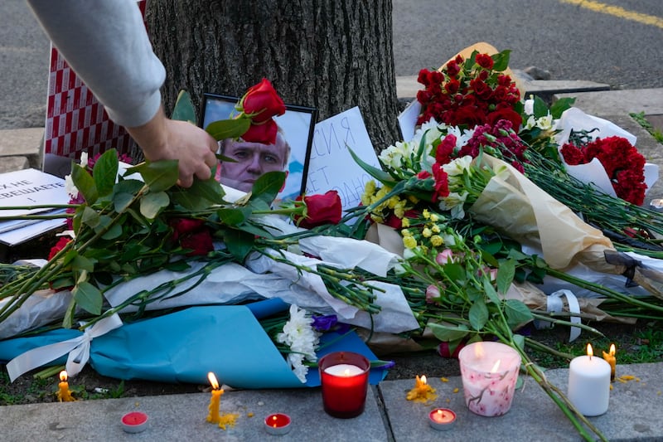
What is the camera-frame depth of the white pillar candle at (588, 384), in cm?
178.6
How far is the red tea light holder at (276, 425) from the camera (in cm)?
179.5
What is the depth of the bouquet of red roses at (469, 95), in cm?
294.9
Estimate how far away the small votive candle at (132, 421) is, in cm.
179.3
